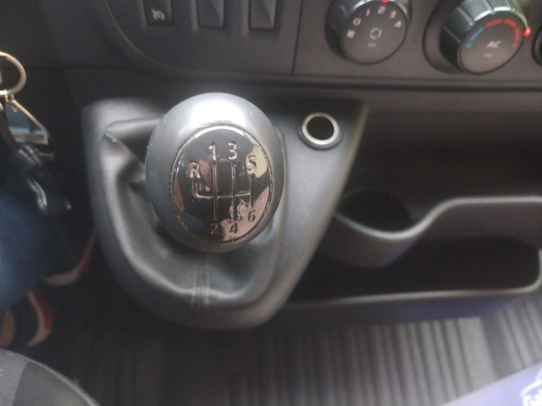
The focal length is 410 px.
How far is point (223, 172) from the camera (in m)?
0.14
